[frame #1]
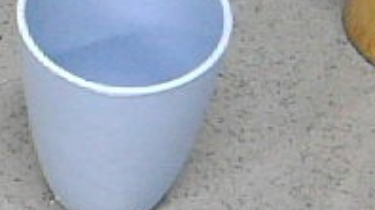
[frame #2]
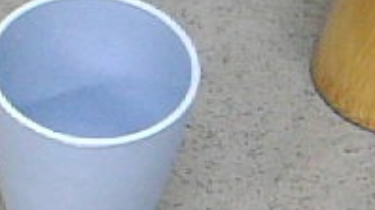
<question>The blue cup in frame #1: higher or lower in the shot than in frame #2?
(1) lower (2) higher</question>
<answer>(2)</answer>
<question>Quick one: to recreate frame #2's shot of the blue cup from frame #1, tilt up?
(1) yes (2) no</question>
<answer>(1)</answer>
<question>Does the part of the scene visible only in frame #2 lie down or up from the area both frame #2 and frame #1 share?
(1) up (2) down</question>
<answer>(1)</answer>
